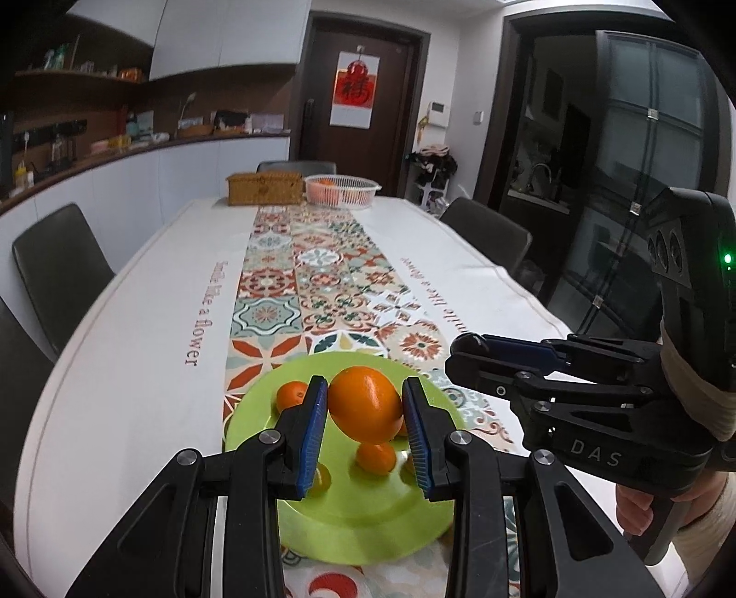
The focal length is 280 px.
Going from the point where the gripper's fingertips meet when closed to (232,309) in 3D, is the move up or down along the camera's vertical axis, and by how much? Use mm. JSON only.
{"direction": "up", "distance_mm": 39}

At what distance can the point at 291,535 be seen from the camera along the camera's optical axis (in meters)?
0.150

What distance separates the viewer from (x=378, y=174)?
222.7 cm

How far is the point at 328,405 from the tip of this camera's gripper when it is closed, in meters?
0.024

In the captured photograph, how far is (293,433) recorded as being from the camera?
80mm

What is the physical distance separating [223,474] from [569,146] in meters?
3.443

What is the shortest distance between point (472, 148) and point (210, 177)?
180.6 centimetres

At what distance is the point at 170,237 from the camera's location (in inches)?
22.89

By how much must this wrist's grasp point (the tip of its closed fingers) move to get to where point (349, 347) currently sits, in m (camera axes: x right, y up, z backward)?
(-0.018, -0.009, -0.223)

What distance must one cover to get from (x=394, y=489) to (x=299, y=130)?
88.92 inches

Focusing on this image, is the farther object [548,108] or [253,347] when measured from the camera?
[548,108]

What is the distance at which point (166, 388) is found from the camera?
0.826 feet

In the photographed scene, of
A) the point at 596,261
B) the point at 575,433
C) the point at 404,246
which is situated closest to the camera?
the point at 575,433

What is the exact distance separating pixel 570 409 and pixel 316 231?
26.47 inches

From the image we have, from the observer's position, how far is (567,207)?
7.553ft

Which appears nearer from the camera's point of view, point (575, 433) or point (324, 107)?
point (575, 433)

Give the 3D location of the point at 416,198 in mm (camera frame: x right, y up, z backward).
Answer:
(417, 913, -2126)

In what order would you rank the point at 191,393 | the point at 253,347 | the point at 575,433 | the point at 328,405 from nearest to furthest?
the point at 575,433, the point at 328,405, the point at 191,393, the point at 253,347

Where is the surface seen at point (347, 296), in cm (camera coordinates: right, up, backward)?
(-2.7, 2.4, -44.5)

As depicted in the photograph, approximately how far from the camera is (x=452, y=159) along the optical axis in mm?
1884

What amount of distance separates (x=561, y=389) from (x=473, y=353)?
63 mm

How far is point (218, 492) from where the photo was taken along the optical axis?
0.059 m

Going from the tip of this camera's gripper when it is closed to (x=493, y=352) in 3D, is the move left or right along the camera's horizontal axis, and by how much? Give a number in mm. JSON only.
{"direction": "right", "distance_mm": 72}

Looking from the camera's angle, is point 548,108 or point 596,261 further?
point 548,108

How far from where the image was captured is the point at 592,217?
1.021 meters

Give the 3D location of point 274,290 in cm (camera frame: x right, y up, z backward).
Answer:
(-14.3, 3.4, -43.6)

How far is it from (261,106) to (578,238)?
2.133m
